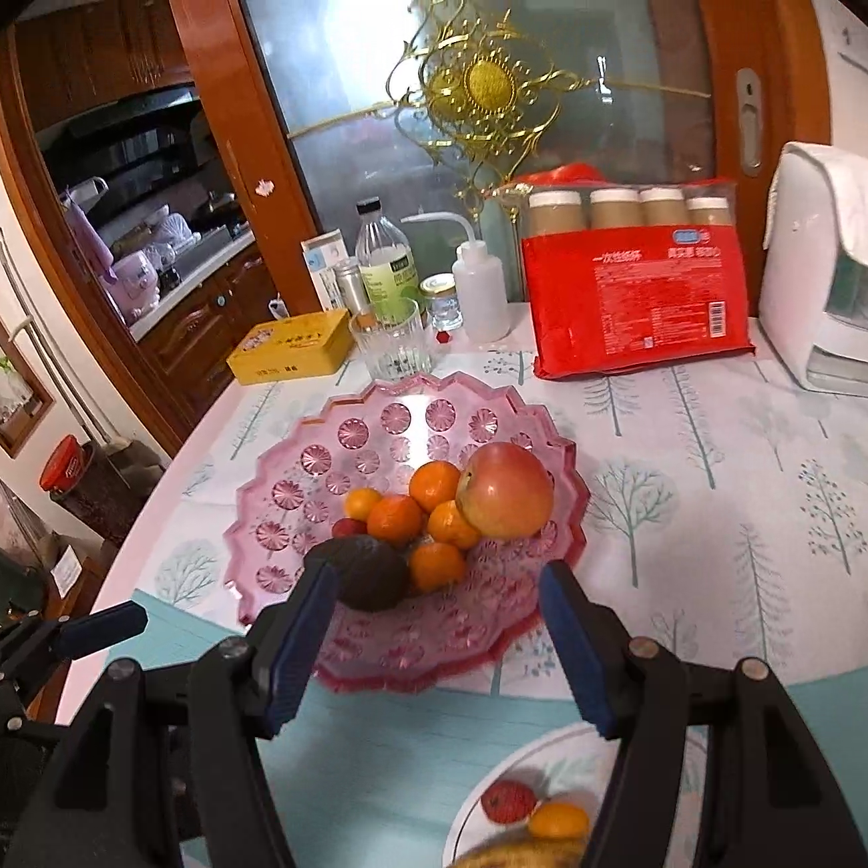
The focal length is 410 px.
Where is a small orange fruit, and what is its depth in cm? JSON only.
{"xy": [396, 519], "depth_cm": 31.0}
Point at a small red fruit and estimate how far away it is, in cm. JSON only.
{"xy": [507, 802], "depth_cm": 17.3}
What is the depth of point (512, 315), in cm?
54.4
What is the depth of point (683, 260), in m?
0.336
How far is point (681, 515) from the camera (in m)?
0.300
